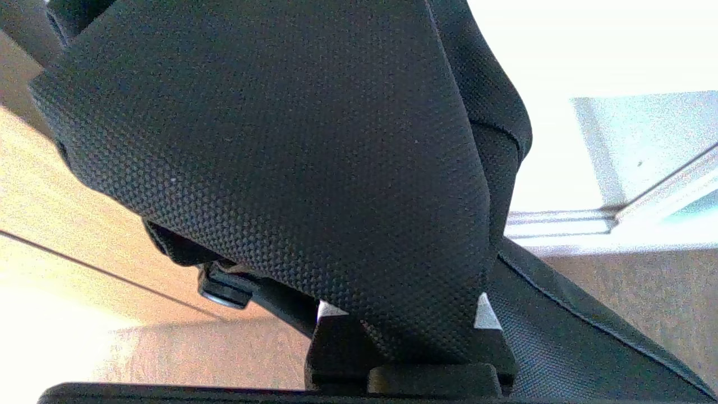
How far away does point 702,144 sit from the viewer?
70.5 cm

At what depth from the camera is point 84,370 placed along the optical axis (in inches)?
33.28

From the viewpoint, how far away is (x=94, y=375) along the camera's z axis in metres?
0.832

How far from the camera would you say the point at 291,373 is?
0.843 metres

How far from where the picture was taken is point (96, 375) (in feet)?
2.730

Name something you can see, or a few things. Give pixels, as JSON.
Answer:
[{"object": "black fabric bag", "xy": [270, 139]}]

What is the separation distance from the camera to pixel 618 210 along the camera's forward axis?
94.8 centimetres

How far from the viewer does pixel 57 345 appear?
0.868m
